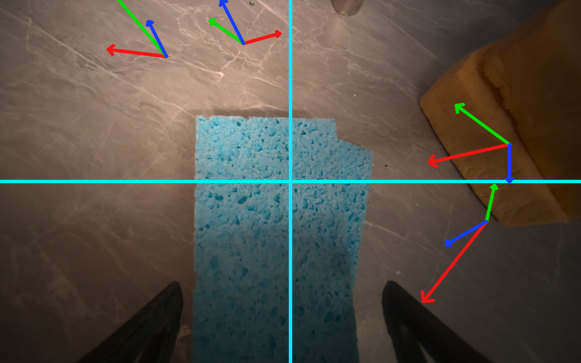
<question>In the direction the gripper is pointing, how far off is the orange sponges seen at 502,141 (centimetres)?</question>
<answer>5.9 cm in the pointing direction.</answer>
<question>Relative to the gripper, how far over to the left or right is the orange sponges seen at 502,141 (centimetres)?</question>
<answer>It's 13.8 cm right.</answer>
